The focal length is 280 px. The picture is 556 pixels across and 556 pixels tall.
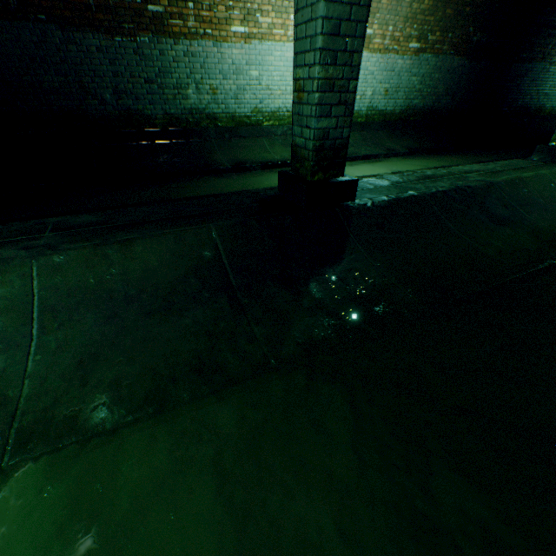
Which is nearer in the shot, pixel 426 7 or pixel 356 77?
pixel 356 77

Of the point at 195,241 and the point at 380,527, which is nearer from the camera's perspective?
the point at 380,527

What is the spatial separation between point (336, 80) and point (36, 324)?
287 cm

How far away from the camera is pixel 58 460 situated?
50.4 inches

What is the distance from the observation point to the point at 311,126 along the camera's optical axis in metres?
2.51

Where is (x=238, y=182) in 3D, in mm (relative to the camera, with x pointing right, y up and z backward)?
(-755, 1834, -5312)

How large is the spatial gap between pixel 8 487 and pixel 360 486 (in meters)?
1.55

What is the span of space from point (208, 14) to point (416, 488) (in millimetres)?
7754

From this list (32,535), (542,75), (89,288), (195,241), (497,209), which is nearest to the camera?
(32,535)

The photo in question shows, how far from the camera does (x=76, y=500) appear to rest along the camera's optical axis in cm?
119

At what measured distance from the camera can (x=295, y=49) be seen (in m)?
2.45

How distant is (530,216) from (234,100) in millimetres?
6170

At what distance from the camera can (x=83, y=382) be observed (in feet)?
4.92

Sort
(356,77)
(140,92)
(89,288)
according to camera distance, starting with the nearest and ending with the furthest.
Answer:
1. (89,288)
2. (356,77)
3. (140,92)

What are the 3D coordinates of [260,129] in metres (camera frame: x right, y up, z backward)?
(-0.45, 3.72, -6.98)

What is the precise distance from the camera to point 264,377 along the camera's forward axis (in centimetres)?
163

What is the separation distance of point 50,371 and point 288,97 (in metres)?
7.56

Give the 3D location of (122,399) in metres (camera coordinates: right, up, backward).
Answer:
(-0.80, -0.62, -1.43)

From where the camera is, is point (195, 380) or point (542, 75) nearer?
point (195, 380)

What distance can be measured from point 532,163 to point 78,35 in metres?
8.19

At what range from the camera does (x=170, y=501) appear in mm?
1187

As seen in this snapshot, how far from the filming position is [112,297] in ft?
6.25

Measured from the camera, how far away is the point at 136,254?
210 centimetres
